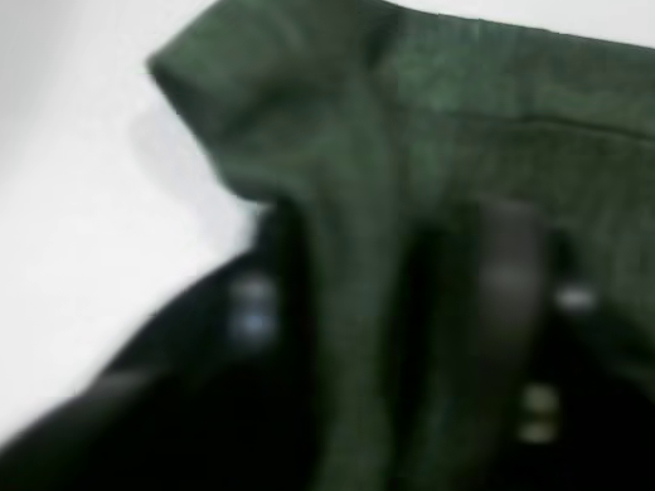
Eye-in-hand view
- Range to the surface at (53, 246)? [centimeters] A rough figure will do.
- I'd estimate 11 cm.
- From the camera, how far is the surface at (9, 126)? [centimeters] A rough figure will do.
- It's about 12 cm away.
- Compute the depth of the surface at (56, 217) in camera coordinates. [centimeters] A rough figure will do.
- Its depth is about 11 cm.
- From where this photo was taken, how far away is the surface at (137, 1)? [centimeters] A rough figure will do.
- Close to 13 cm.
